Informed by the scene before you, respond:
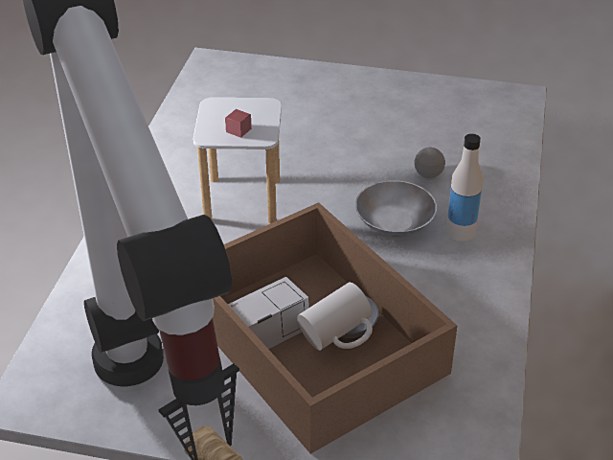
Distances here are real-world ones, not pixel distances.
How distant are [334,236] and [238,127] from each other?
281 mm

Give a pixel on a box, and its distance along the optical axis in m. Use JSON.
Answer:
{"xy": [273, 311], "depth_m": 1.786}

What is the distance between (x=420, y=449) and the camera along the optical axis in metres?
1.660

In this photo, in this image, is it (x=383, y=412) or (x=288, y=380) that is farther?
(x=383, y=412)

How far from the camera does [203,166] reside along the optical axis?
200.2 cm

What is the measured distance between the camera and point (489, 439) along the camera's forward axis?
65.98 inches

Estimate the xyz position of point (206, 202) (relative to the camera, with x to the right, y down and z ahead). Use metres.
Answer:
(-0.202, -0.055, 2.062)

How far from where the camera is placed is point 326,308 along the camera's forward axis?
175.5 centimetres

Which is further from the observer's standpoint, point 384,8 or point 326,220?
point 384,8

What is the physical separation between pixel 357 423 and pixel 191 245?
2.257 ft

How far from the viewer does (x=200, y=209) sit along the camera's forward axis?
213.1 centimetres

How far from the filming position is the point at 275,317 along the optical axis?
1.789 meters

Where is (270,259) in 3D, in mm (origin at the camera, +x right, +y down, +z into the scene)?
(-68, 56, 1946)

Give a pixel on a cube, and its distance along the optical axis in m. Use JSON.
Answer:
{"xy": [238, 123], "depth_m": 1.957}

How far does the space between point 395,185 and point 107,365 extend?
2.378ft

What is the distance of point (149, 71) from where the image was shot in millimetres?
3726

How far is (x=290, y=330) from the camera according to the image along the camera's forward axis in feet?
6.003

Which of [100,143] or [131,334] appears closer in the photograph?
[100,143]

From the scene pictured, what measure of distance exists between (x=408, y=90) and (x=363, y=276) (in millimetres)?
733
